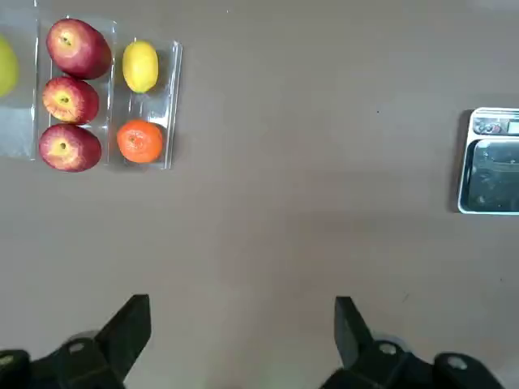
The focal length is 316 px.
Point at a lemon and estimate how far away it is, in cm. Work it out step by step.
Position in the image: (139, 65)
Edge pixels: (139, 39), (139, 92)
Span in pixels = 92 - 39 = 53 px
Real span ~ 8.2 cm
Distance = focal length * real span / span in pixels = 316 * 8.2 / 53 = 48.9 cm
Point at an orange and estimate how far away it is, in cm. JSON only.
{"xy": [139, 141], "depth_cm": 52.4}
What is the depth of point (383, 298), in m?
0.67
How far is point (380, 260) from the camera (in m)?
0.66
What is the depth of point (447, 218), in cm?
64.4
